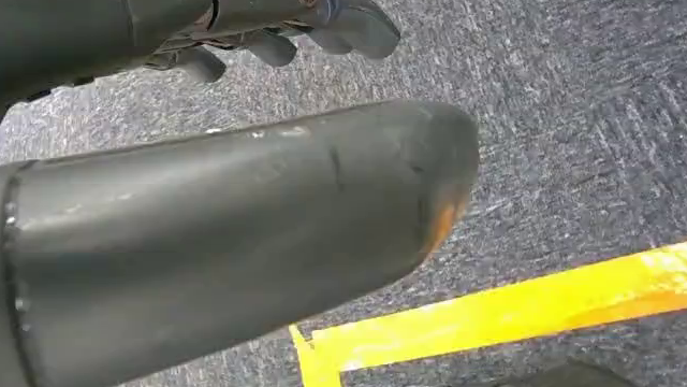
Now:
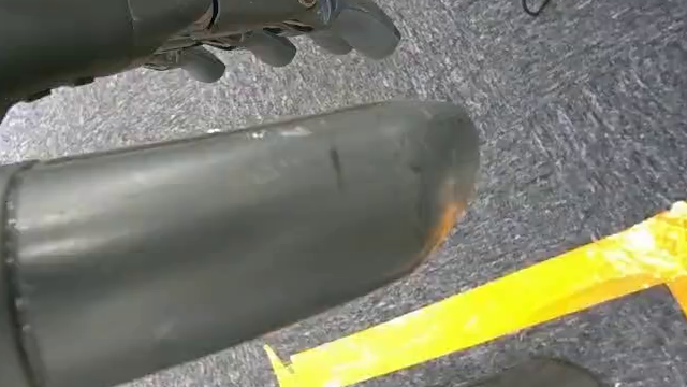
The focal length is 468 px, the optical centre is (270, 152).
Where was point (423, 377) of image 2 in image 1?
[449, 368]
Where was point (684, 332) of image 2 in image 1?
out of view
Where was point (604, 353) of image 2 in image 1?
[651, 366]
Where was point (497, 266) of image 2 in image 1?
[540, 263]
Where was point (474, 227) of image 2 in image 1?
[520, 220]
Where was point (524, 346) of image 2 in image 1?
[562, 349]
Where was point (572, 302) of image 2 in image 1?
[621, 310]
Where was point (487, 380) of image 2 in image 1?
[518, 379]
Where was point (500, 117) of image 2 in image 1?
[561, 107]
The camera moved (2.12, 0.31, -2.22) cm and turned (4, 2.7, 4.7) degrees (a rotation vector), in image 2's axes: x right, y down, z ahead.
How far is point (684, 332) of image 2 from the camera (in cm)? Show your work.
Same point in image 1: out of view, so can't triangulate
Depth ≈ 43.2 cm
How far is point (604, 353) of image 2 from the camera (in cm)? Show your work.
Same point in image 1: (651, 366)
Lens distortion: small
Without the rotation = (651, 366) rotated by (-4, -2.7, -4.7) degrees = (644, 366)
Shift in x = 644 - 604 = 40 px
Pixels from centre = 644 - 270 = 374 px
Depth = (focal length · move right - pixels from centre · move ahead) / shift = (468 · 2.12 - 374 · (-2.22)) / 40 = (992.16 - (-830.28)) / 40 = 1822.44 / 40 = 45.6 cm
